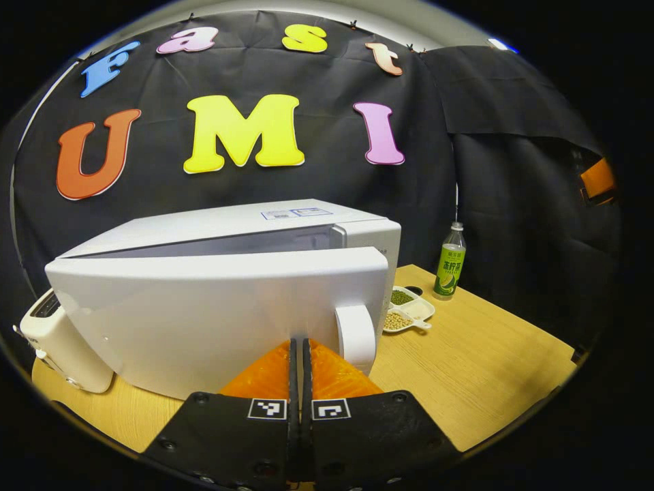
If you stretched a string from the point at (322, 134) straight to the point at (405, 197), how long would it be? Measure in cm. 39.6 cm
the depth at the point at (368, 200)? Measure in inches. 28.4 in
